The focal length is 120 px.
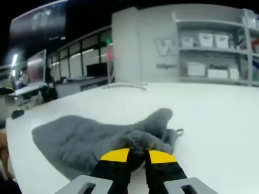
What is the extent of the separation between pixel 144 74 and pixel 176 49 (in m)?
1.025

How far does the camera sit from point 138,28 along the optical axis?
8.568 ft

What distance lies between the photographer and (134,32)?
2.559m

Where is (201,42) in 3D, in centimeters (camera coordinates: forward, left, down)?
(161.4, -125.4, -95.9)

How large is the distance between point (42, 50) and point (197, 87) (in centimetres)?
119.2

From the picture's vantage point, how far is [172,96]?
0.599 metres

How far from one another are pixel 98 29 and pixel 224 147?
4.406 m

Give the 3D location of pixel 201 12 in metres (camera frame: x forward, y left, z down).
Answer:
(1.837, -1.709, -2.055)

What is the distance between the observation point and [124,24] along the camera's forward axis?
8.553 ft

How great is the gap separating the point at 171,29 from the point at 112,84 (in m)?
2.188

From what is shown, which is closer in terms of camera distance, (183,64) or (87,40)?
(183,64)

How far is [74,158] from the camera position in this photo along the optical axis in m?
0.149

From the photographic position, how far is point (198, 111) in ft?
1.196

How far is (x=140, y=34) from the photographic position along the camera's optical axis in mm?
2689

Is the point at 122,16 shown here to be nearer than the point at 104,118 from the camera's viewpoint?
No

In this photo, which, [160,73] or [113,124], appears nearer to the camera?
[113,124]

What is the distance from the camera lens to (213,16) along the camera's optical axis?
5.671 feet
